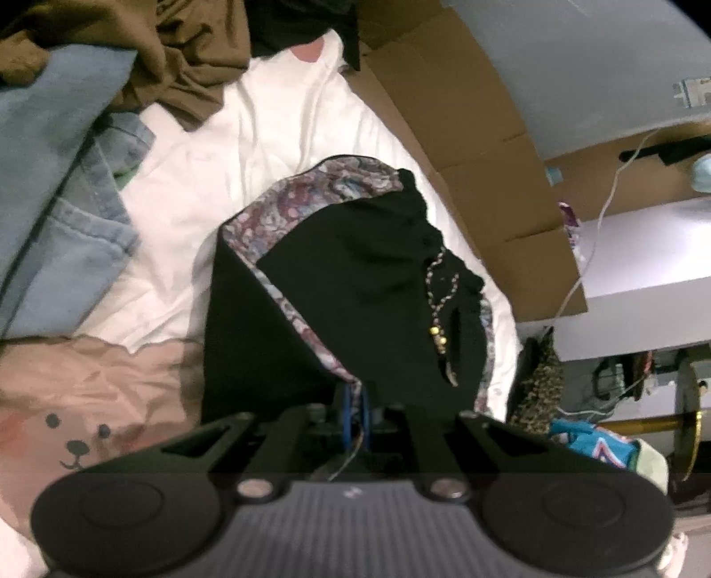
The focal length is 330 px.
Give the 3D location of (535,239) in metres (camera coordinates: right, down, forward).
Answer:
(0.393, -0.155, 0.615)

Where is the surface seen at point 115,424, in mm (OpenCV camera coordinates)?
(-163, 78, 173)

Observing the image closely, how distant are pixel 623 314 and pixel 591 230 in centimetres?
23.6

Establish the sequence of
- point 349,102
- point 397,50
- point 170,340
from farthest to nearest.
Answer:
point 397,50
point 349,102
point 170,340

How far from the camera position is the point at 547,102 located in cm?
50.2

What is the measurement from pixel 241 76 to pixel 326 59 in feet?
0.450

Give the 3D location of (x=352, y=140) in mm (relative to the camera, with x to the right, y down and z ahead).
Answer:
(0, -223, 388)

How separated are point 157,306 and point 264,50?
0.287 metres

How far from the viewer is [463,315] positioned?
1.593 feet

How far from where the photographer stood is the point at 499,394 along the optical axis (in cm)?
61.1

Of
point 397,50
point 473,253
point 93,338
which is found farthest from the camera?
point 473,253

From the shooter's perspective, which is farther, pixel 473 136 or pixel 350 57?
pixel 473 136

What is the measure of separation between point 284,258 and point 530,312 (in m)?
0.685

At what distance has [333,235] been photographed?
0.333 metres

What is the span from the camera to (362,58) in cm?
51.7

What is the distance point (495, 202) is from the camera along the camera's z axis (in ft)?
2.113

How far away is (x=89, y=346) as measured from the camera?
0.171m

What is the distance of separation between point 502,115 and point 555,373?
0.629 meters

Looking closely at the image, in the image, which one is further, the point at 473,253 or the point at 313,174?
the point at 473,253

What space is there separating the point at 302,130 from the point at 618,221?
870 mm

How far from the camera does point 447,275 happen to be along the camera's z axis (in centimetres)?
46.5

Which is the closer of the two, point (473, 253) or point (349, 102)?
point (349, 102)

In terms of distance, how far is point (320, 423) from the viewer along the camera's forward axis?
98 millimetres
